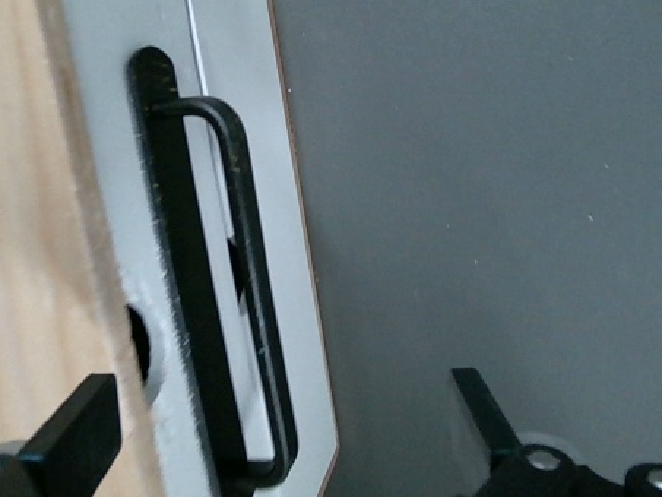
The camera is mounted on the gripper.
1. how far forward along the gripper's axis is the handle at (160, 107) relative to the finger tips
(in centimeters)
Roughly 5.8 cm.
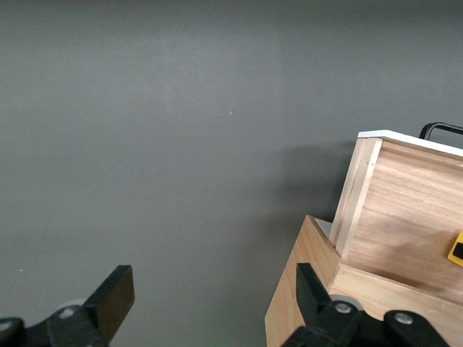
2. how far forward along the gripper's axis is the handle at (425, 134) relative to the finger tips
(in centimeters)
Roughly 24.3 cm.
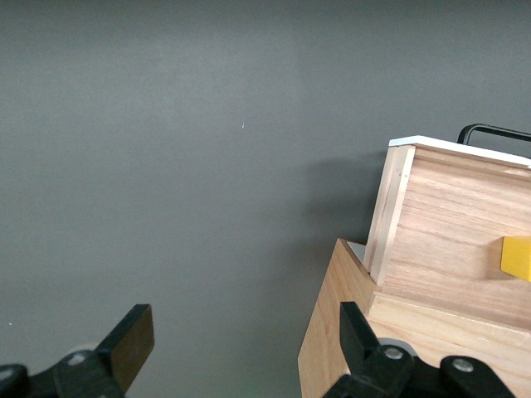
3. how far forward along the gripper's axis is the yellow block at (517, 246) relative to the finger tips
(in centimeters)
Roughly 25.9 cm.
